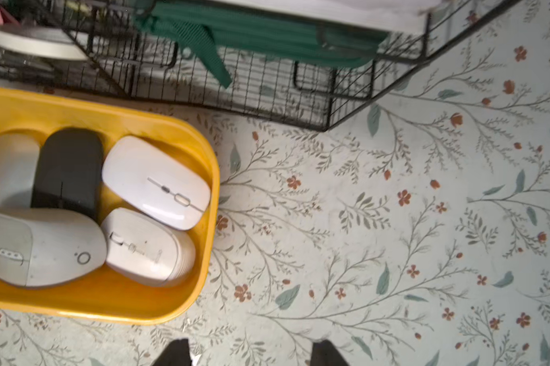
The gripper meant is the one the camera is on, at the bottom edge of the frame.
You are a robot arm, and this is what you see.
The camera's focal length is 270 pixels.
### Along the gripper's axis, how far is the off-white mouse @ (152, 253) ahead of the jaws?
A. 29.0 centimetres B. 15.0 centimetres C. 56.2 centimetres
B. 15.0 centimetres

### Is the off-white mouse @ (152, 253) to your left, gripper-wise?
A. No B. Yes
B. Yes

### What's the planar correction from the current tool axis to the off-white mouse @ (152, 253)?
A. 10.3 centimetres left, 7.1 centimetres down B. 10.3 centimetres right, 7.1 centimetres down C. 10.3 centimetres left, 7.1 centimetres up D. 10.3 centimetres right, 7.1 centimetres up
A. 10.3 centimetres left, 7.1 centimetres down

